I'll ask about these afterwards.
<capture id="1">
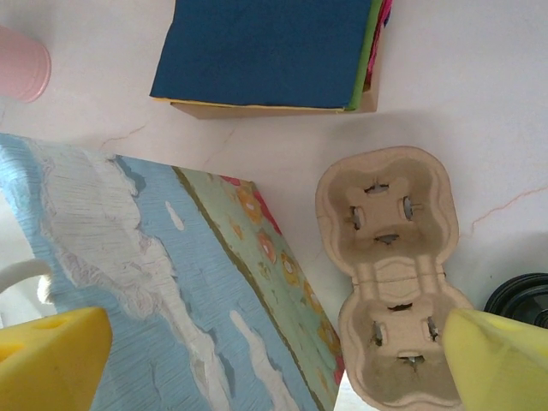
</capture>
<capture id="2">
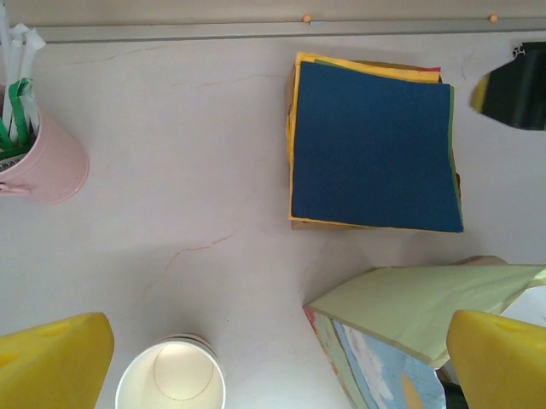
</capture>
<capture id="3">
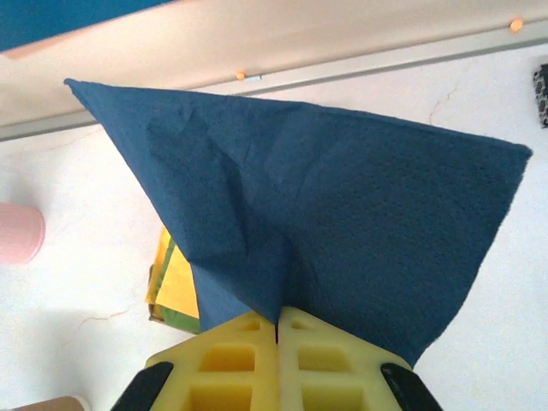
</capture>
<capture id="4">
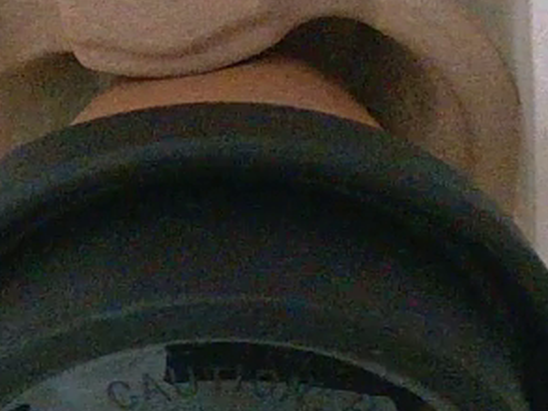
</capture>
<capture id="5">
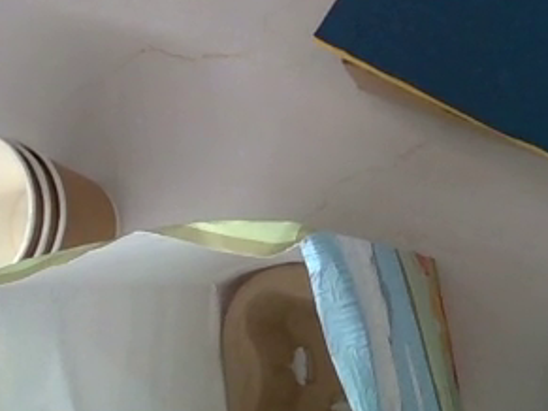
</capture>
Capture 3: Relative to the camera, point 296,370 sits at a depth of 62 millimeters.
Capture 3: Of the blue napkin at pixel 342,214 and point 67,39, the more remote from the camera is point 67,39.
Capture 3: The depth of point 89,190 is 504 millimeters.
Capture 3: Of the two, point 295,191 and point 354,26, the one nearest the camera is point 295,191.
